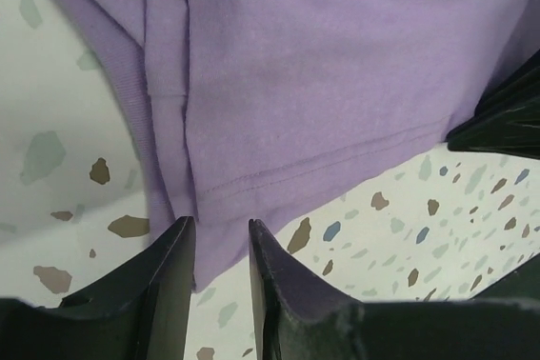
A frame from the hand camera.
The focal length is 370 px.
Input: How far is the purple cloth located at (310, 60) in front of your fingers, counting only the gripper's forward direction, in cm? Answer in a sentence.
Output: Moving straight along its axis, the tool tip reaches the level of the purple cloth located at (310, 60) after 6.6 cm.
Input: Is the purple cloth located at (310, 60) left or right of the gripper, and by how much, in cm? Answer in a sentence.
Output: The sideways correction needed to align the end effector with the purple cloth located at (310, 60) is 4.0 cm right.
